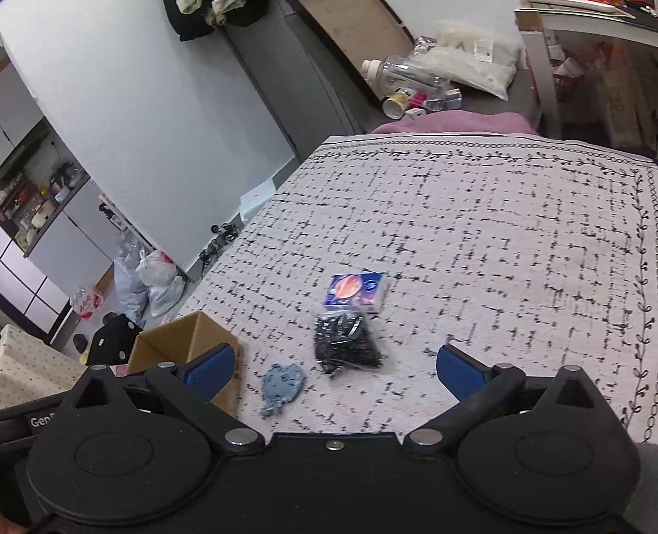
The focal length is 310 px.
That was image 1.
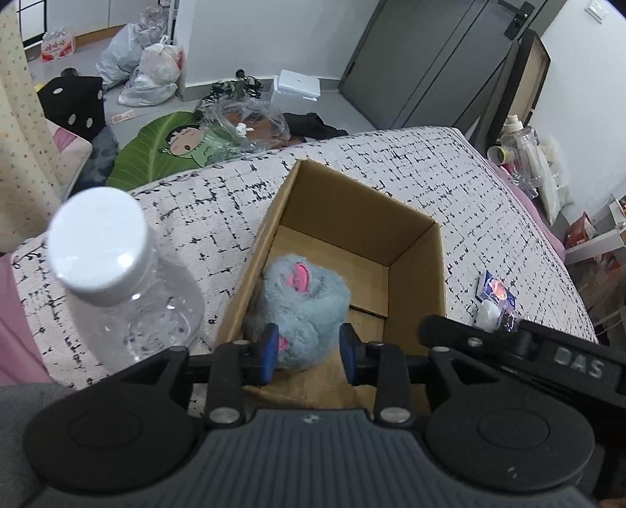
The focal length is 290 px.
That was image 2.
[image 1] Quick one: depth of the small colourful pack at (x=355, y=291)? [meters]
About 0.37 meters
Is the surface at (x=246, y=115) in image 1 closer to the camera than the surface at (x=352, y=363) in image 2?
No
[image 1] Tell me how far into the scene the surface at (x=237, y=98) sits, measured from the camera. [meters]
About 1.41 meters
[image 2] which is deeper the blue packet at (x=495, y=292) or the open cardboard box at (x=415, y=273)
The blue packet
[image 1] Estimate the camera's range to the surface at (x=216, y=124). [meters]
About 1.37 meters
